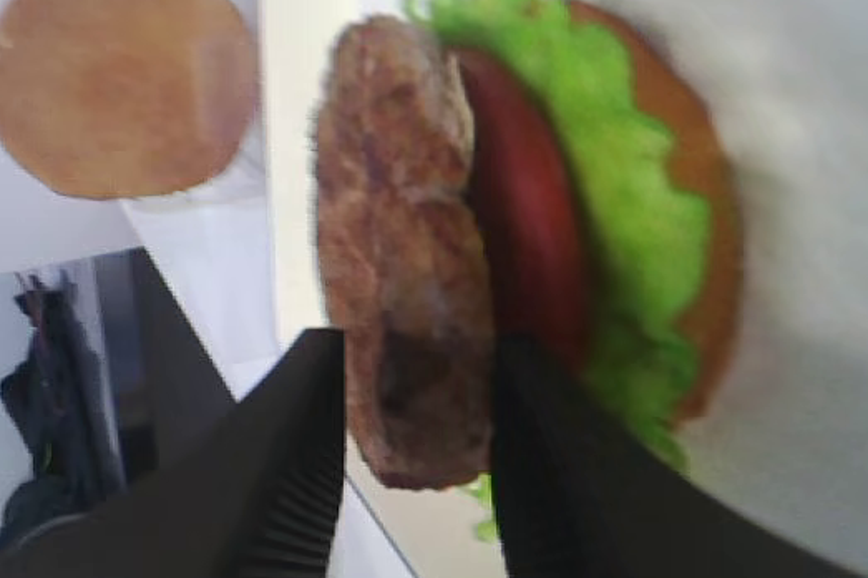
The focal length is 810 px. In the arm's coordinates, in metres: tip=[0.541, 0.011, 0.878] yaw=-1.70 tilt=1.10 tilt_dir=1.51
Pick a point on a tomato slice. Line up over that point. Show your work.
Tomato slice: at (533, 231)
Going straight down, the gripper lands at: (426, 372)
Error right in the image: about -0.004 m
Error up in the image: about 0.017 m
Image right, in the arm's axes = (cos(yaw), sin(yaw)) = (cos(-1.70), sin(-1.70)) = (-0.129, -0.992)
Image up, in the arm's axes = (-sin(yaw), cos(yaw)) = (0.992, -0.129)
Move = error right * image right + error up * image up = -0.004 * (-0.129, -0.992) + 0.017 * (0.992, -0.129) = (0.017, 0.002) m
New position = tip + move = (0.541, 0.011) + (0.017, 0.002) = (0.558, 0.013) m
Length of the move = sqrt(0.017^2 + 0.002^2) = 0.017 m
Already lined up (within 0.02 m)? 0.017 < 0.02, so yes
